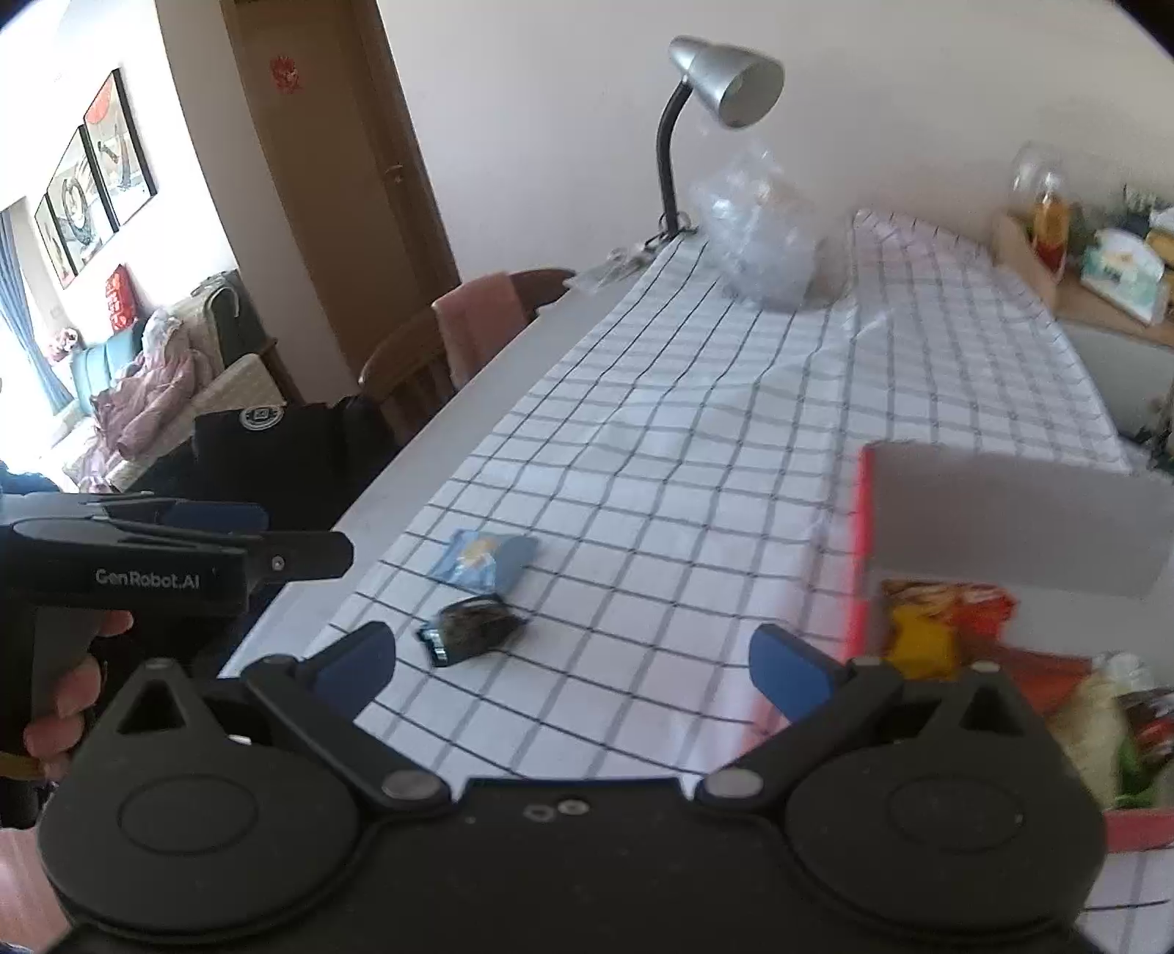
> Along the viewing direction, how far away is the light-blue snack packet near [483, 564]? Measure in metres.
0.426
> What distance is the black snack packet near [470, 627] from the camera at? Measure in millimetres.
369
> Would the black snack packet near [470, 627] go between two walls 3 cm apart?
no
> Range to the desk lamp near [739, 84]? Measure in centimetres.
57.9
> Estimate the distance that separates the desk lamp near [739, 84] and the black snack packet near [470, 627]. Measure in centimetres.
76.7
